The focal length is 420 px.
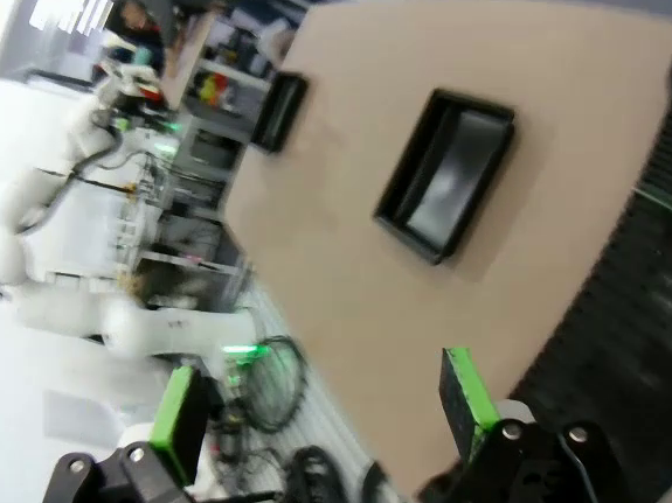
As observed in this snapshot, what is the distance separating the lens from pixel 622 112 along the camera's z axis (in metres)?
0.327

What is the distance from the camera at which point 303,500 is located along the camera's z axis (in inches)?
28.69

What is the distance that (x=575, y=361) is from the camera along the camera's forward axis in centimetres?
31.2

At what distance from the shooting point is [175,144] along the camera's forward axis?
2361mm

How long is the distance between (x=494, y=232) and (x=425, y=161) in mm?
146

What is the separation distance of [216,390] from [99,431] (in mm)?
382

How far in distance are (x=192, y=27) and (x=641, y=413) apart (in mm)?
2922

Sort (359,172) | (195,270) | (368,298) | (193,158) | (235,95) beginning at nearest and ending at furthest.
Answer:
(368,298) < (359,172) < (193,158) < (195,270) < (235,95)

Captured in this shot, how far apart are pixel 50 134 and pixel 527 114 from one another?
12.965 ft

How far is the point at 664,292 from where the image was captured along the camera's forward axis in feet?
0.854

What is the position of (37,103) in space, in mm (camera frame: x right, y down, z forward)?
(-2677, -1335, 2979)

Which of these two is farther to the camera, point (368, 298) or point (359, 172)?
point (359, 172)

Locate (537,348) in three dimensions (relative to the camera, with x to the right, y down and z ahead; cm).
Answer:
(19.1, 9.2, 36.5)

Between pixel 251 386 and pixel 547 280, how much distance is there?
0.847 m

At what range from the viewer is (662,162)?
0.896ft

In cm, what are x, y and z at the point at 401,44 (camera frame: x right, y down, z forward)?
(10.4, -33.4, 62.4)

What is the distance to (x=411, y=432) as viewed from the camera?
1.506ft

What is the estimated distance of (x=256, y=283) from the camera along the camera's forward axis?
3.746 feet

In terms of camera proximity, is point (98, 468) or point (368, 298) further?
point (368, 298)

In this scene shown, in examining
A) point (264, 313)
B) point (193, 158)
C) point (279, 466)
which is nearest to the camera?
point (279, 466)

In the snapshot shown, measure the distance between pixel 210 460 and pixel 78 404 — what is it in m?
0.519

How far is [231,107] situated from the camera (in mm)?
3875
